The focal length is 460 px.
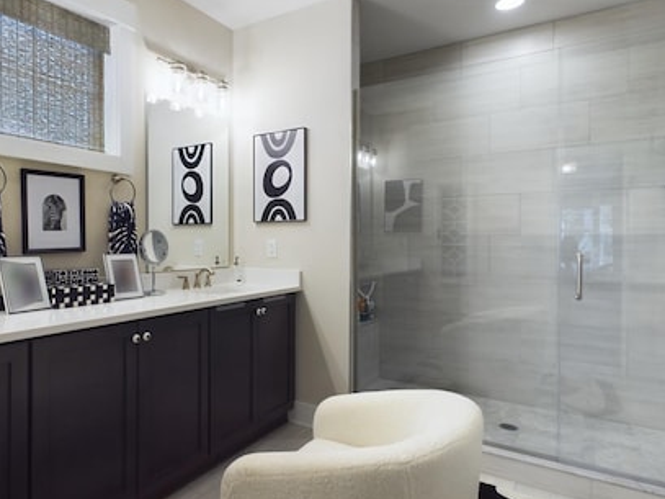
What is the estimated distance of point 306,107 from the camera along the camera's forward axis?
2868 mm

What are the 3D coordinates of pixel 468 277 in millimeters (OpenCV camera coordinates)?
(969, 203, 3594)

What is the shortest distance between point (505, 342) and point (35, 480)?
302 centimetres

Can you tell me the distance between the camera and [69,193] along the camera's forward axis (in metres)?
1.99

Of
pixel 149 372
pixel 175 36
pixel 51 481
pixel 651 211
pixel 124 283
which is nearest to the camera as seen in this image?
pixel 51 481

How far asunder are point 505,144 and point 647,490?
2.14 metres

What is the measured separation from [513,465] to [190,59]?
9.71ft

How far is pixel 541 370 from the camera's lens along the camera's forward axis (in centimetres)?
335

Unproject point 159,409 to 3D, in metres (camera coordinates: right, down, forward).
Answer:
(-0.74, 0.68, 1.84)

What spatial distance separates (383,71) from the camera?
152 inches

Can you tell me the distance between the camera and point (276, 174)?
2.94 m

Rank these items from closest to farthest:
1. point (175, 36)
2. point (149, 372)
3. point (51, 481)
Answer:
point (51, 481)
point (149, 372)
point (175, 36)

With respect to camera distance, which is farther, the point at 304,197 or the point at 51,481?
the point at 304,197

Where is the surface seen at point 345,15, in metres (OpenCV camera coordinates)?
(0.06, -1.40, 2.76)

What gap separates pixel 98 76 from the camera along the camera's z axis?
219cm

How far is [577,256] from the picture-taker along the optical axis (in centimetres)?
318

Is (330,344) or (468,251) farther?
(468,251)

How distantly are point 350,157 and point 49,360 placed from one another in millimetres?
1950

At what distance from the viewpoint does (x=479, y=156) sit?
3.52m

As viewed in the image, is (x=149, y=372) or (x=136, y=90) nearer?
(x=149, y=372)

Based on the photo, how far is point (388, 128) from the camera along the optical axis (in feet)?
11.4

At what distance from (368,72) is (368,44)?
0.36m

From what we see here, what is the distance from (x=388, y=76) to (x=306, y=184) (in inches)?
60.0
